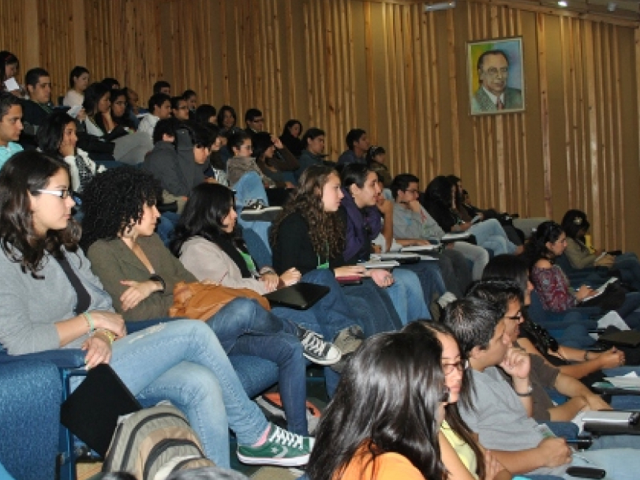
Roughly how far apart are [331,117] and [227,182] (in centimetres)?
392

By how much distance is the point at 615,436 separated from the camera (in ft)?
11.8

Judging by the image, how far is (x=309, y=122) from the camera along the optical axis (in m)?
10.8

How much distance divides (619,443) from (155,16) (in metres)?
8.92

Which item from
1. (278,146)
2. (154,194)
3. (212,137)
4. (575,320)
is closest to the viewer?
(154,194)

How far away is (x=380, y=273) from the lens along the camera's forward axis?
4667 mm

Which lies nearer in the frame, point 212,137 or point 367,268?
point 367,268

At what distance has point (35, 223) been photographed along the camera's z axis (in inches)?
110

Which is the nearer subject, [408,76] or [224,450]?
[224,450]

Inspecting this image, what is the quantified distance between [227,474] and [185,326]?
1.64 m

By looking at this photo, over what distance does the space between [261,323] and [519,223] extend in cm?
672

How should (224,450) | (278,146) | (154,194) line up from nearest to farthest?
(224,450)
(154,194)
(278,146)

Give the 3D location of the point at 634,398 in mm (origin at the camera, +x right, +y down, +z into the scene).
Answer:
(1494, 753, 4310)

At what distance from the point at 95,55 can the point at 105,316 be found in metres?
7.65

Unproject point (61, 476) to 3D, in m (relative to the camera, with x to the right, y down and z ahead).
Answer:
(-0.68, 0.62, 2.28)

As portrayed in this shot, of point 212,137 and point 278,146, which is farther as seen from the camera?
point 278,146

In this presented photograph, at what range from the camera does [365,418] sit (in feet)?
6.35

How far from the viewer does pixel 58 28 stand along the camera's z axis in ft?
30.2

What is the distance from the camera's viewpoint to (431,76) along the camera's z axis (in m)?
10.4

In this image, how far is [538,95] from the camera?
32.8 feet

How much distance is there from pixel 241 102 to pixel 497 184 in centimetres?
330

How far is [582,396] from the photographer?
3.82 m

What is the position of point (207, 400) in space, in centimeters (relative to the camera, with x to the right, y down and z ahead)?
(-35, 49, 267)
